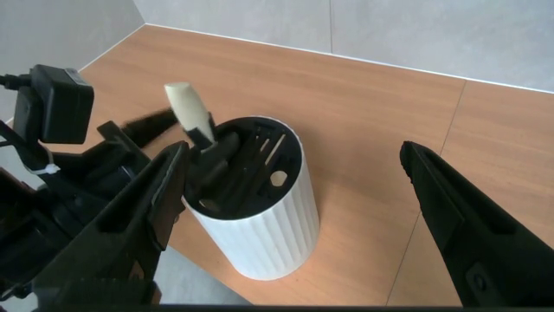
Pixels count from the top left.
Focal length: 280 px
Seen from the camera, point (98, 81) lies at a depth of 92cm.
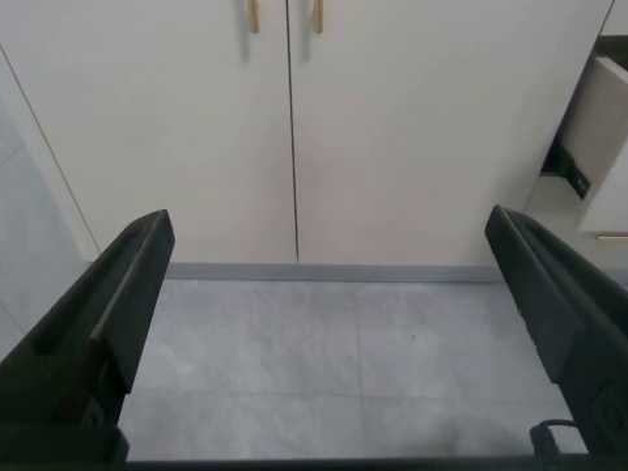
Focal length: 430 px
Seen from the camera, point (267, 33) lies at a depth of 58cm.
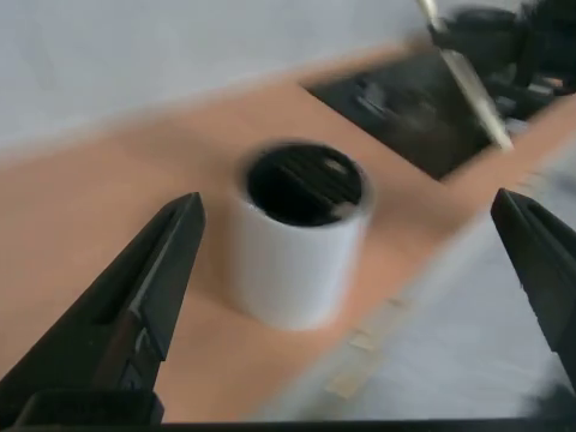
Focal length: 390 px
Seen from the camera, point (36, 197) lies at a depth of 63cm.
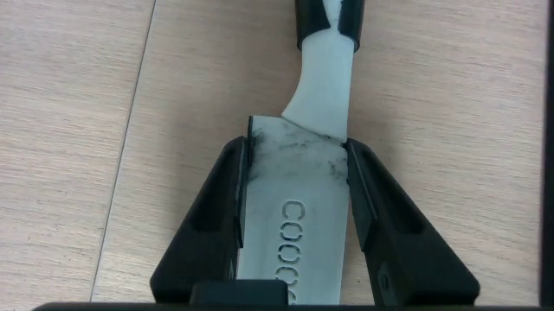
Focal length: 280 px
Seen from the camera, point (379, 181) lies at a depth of 10cm.
